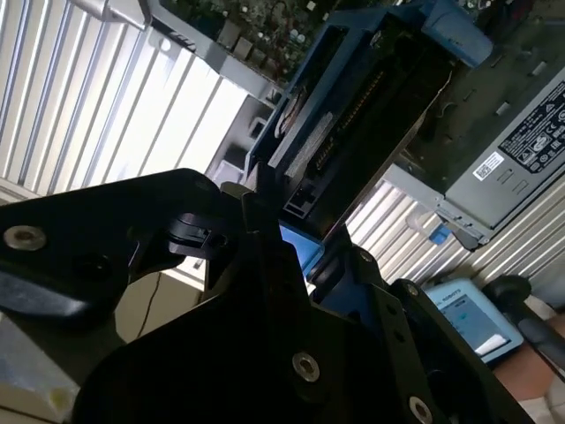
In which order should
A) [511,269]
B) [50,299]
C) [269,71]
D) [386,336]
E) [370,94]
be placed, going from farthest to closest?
[511,269]
[269,71]
[370,94]
[386,336]
[50,299]

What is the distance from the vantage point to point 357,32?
5.23 inches

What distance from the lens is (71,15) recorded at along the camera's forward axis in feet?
1.296

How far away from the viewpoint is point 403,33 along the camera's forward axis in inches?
4.34

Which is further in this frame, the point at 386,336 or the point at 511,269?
the point at 511,269

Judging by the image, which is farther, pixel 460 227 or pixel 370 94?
pixel 460 227

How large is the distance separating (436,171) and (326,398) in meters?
0.325

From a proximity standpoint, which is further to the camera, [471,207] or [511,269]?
[511,269]

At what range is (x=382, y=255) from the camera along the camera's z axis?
1.823ft

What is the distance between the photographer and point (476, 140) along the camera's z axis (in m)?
0.314

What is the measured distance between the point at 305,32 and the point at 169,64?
16.6cm

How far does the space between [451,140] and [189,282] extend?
44.5 cm

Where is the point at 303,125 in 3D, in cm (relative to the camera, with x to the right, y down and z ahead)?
(0.9, -3.6, 14.6)

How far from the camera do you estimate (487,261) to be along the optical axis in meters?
0.560

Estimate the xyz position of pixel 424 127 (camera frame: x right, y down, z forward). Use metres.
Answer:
(0.165, -0.097, 0.402)

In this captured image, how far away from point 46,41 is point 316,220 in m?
0.451

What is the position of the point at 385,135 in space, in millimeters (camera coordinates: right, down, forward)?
(35, -26, 119)

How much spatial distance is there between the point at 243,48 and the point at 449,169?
24.2 centimetres

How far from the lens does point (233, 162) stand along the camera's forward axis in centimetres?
44.3

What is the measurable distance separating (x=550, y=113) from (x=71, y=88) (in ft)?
1.683

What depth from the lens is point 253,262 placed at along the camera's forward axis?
8.6 centimetres

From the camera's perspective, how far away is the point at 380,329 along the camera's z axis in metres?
0.084

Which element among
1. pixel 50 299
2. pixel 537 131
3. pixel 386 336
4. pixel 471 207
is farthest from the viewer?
pixel 471 207
